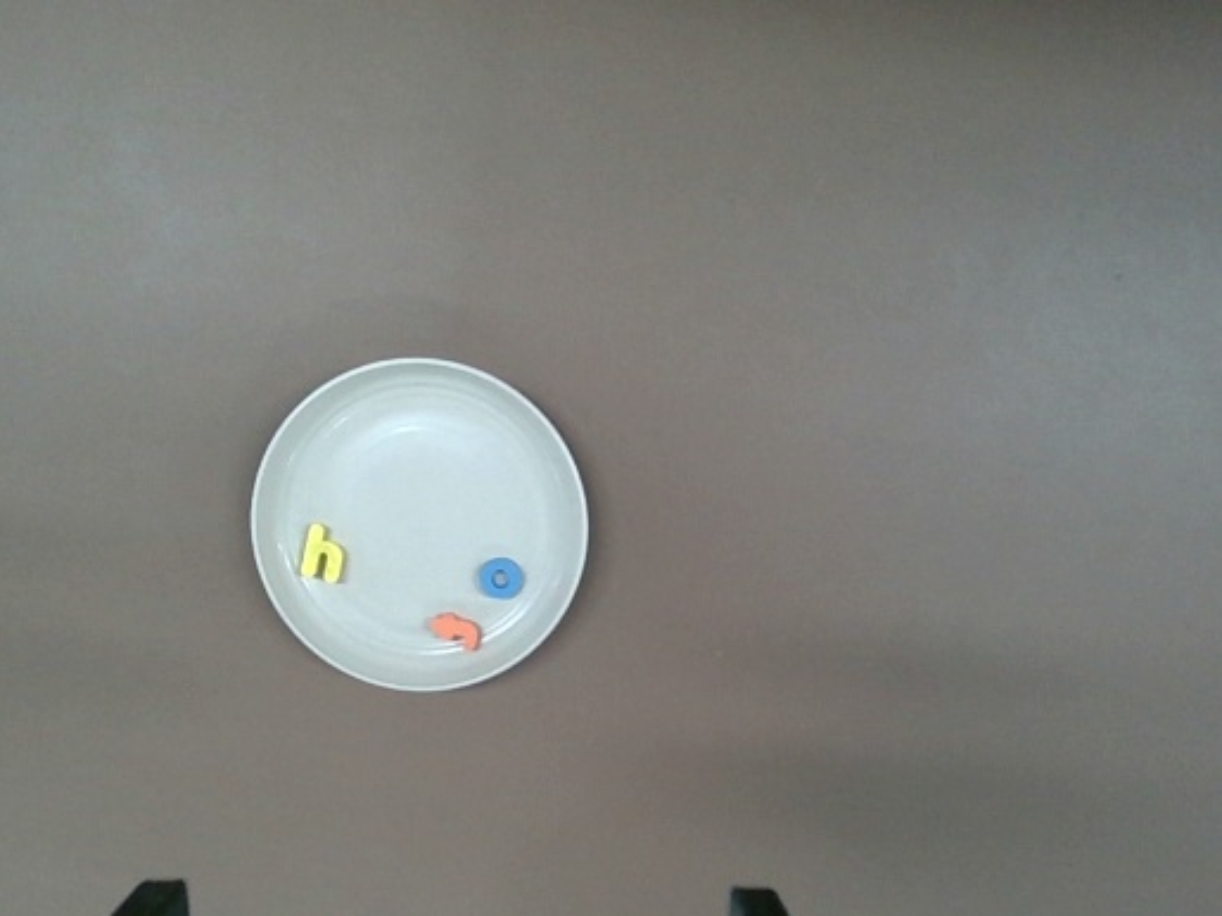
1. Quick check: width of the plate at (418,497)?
19.9 cm
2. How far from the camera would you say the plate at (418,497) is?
55.7 cm
